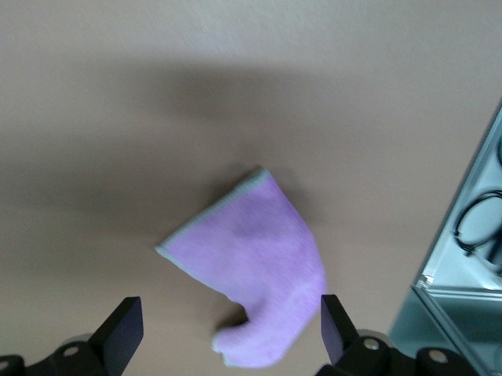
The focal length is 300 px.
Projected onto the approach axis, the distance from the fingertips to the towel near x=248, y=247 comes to 0.110 meters.
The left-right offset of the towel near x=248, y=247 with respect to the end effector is 0.008 meters right.
